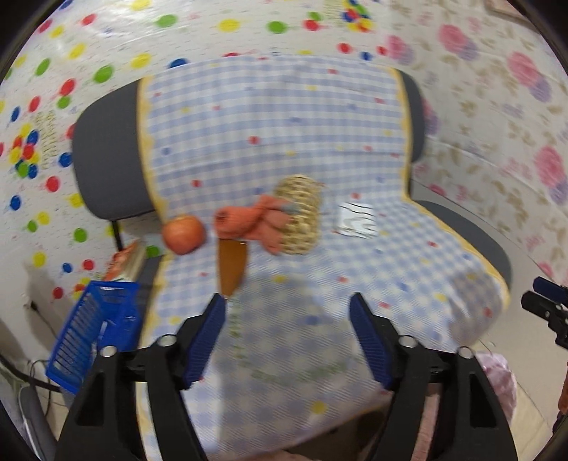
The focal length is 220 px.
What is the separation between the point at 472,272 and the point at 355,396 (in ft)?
0.941

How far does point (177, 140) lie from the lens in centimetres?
32.0

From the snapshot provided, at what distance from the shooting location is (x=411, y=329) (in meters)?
0.213

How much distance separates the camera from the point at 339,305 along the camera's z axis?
24.9 centimetres

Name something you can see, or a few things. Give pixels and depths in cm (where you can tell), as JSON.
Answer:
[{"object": "blue plastic crate", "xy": [93, 329]}, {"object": "red apple", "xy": [183, 234], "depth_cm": 35.1}, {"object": "woven wicker basket", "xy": [300, 215], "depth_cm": 31.1}, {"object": "blue-and-white checked cloth", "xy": [269, 134], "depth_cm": 35.8}]

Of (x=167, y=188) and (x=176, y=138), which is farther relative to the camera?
(x=167, y=188)

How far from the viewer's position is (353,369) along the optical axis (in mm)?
184

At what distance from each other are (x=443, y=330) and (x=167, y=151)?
50.4 cm

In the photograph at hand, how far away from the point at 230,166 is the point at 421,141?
0.469m

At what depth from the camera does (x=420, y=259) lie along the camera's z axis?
0.312 metres

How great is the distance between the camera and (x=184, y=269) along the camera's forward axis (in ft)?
1.121

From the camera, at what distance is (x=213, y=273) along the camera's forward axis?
326mm

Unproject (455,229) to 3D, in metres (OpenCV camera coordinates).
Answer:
(0.363, -0.025, 0.365)

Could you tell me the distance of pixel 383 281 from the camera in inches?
10.99

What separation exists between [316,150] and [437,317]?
0.355m

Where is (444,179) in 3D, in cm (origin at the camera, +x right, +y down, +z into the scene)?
(54.3, -21.1, 58.7)

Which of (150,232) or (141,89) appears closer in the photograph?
(141,89)

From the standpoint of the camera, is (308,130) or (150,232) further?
(150,232)
